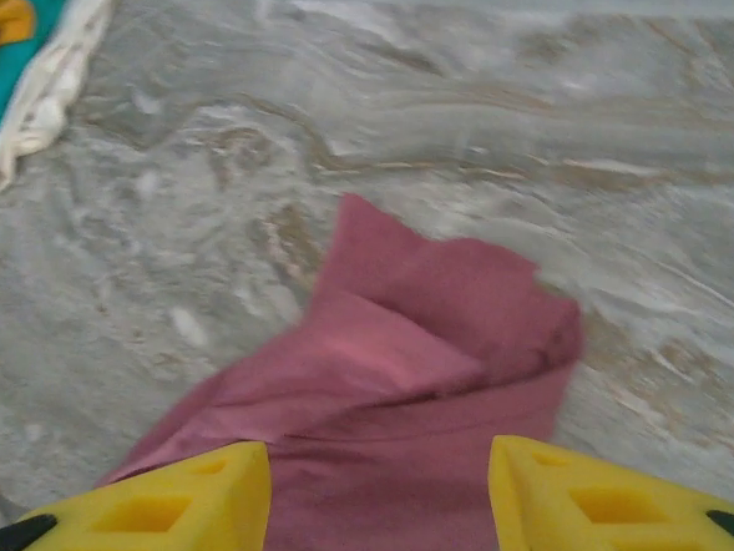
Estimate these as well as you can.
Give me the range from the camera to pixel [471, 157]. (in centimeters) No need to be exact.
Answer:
29 cm.
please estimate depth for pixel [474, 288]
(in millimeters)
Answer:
253 mm.
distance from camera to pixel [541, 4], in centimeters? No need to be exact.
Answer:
32 cm.
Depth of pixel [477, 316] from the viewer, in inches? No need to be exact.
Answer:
10 in.
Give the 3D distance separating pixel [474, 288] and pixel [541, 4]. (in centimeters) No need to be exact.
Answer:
20 cm.
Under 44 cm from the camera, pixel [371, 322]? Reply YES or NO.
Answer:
YES.
